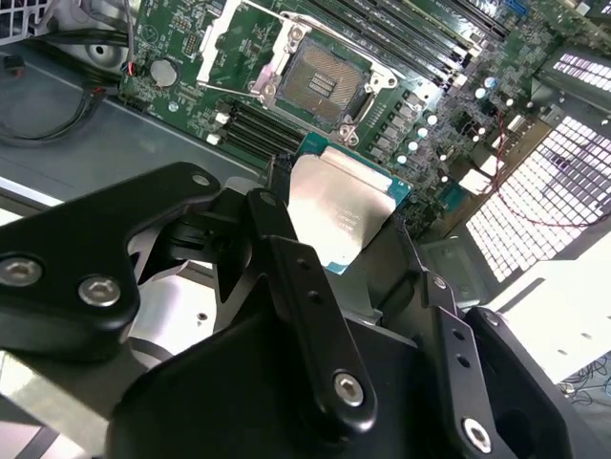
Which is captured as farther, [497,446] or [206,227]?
[206,227]

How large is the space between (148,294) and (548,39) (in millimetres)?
423

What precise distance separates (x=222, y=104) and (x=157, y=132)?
60 mm

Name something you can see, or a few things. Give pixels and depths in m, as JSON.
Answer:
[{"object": "socket", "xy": [325, 82], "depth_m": 0.297}, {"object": "chip", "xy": [347, 215], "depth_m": 0.153}]

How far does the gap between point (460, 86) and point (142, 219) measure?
0.950ft

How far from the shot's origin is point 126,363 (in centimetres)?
6.5

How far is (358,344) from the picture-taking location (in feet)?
0.282

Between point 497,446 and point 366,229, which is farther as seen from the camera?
point 366,229

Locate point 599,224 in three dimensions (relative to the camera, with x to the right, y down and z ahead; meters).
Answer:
(0.163, -0.001, 0.206)

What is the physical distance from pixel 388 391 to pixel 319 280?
2.7cm

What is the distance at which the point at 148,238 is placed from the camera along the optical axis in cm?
8.7

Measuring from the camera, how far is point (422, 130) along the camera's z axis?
0.313m

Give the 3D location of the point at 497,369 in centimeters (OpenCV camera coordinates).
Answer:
(5.4, 4.0, 10.4)

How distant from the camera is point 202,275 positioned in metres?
0.216

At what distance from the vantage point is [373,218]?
0.505 ft

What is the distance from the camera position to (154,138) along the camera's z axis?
298mm

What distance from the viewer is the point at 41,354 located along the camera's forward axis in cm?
6.0

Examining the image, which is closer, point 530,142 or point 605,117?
point 605,117
